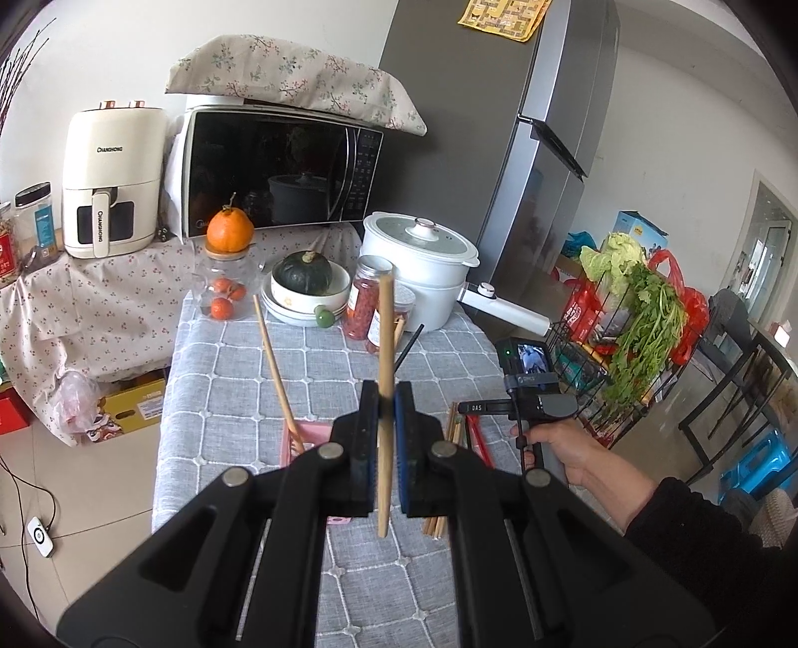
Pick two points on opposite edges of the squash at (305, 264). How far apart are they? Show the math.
True size ≈ 7.8 cm
Opposite edges: (296, 291), (311, 250)
Size in the image = sqrt((311 - 296)^2 + (291 - 250)^2) = 44 px
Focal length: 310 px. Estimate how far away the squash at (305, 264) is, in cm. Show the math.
Distance = focal length * true size / size in the image = 310 * 7.8 / 44 = 55.0 cm
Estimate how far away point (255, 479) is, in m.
0.07
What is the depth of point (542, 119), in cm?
53.9
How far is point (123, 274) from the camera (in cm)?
43.9
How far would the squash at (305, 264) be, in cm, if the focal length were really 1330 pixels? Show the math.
Distance = focal length * true size / size in the image = 1330 * 7.8 / 44 = 235.8 cm
